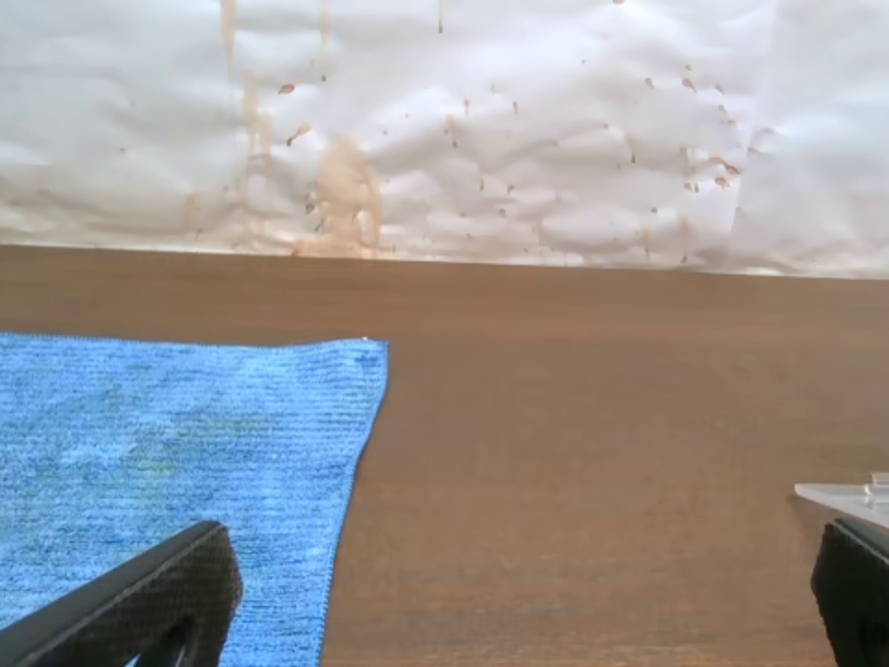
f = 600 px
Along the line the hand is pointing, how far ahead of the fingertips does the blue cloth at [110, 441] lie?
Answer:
It's 20.0 centimeters.
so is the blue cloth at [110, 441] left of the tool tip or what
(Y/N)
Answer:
Y
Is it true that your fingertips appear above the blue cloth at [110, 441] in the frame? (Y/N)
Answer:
N.
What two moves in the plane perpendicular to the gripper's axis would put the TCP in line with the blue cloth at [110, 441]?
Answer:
Shift 25.1 centimeters to the left and 13.9 centimeters down.
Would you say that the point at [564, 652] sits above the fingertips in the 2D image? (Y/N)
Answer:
N.
